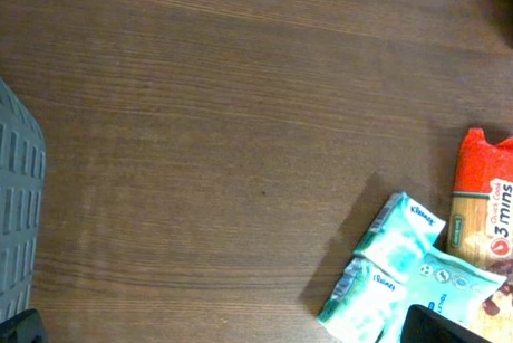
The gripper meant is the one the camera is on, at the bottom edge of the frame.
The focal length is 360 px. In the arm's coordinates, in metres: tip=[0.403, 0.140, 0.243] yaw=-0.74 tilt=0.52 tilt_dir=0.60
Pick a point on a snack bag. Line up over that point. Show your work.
Snack bag: pixel (491, 226)
Spot straight below the gripper: (190, 247)
Gap right in the image ≈ 0.302 m
Gap up in the image ≈ 0.024 m
Image right, in the arm's axes = (cos(yaw), sin(yaw)) = (cos(-0.74), sin(-0.74)) = (0.738, -0.674)
Image up, in the arm's axes = (-sin(yaw), cos(yaw)) = (0.674, 0.738)
Move = gap right × image right + gap up × image up = 0.302 × (0.738, -0.674) + 0.024 × (0.674, 0.738) = (0.239, -0.186) m
Goal = tip + move = (0.403, 0.140) + (0.239, -0.186) = (0.642, -0.046) m
Length of the move = √(0.239² + (-0.186)²) = 0.303 m
Lined up before the move (within 0.02 m)? 0.303 ≥ 0.02, so no
